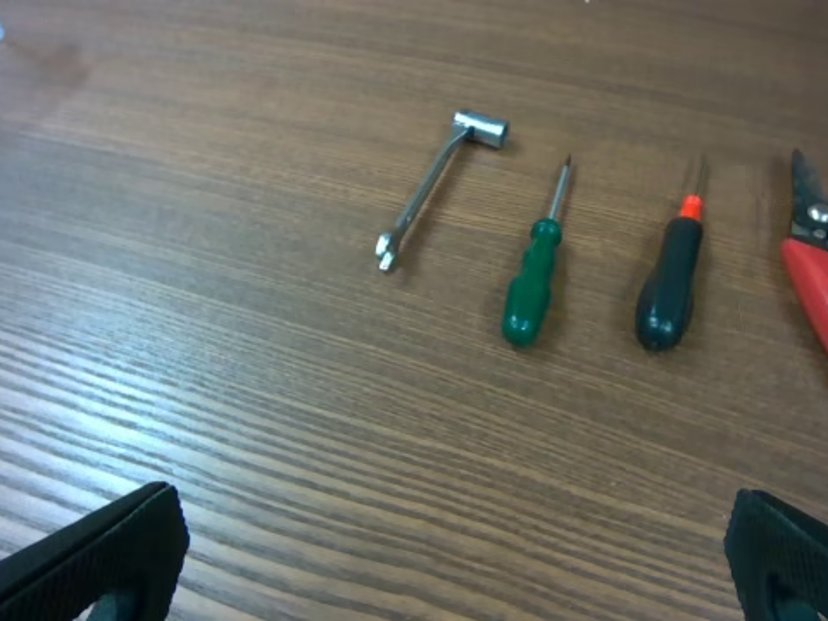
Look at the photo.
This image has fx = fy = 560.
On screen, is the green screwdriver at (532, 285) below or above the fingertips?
above
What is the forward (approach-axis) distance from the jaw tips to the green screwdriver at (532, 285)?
about 6.1 in
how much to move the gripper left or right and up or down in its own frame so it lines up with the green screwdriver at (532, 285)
right 1.3 in, then down 0.8 in
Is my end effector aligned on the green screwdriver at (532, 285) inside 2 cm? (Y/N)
N
